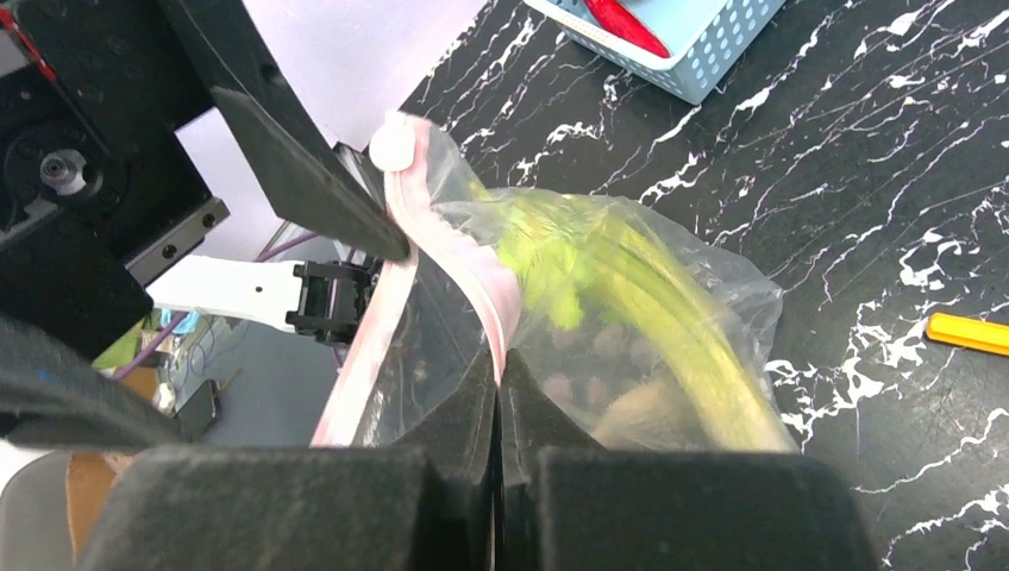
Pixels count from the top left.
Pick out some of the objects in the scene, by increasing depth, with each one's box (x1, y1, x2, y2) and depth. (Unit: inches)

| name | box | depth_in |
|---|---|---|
| yellow plastic handle | [926, 313, 1009, 356] | 12.5 |
| blue plastic basket | [524, 0, 784, 105] | 16.1 |

